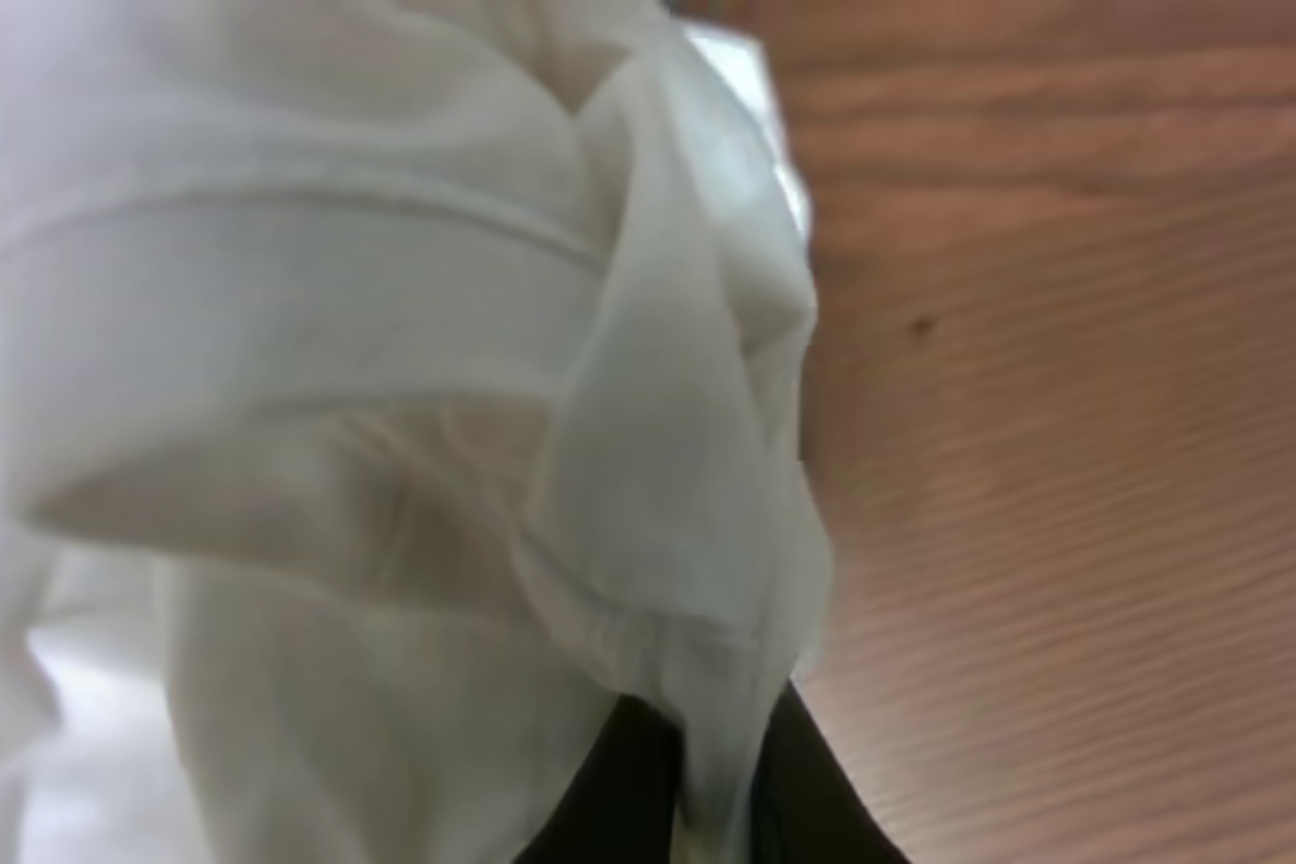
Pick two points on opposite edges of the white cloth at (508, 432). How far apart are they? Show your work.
True span ~ 15.9 cm
Opposite edges: (1, 432), (798, 432)
Span in the image = 798 - 1 = 797 px
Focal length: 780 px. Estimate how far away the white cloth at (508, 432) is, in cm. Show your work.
Depth = focal length * true span / span in the image = 780 * 15.9 / 797 = 15.6 cm
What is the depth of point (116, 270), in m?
0.15
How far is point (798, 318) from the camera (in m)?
0.17
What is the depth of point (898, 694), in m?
0.18
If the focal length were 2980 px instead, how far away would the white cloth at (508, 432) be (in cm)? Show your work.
Depth = focal length * true span / span in the image = 2980 * 15.9 / 797 = 59.5 cm
